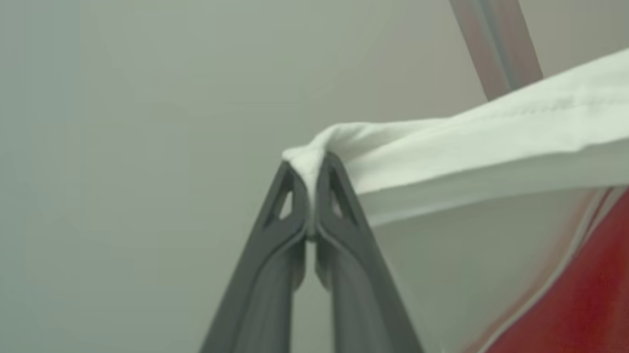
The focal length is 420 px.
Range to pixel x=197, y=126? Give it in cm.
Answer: 42.5 cm.
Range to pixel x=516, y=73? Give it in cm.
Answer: 43.4 cm.
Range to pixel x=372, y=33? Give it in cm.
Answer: 41.4 cm.
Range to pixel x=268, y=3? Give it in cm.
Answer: 40.1 cm.
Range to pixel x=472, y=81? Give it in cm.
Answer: 43.2 cm.
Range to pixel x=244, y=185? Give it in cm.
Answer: 44.1 cm.
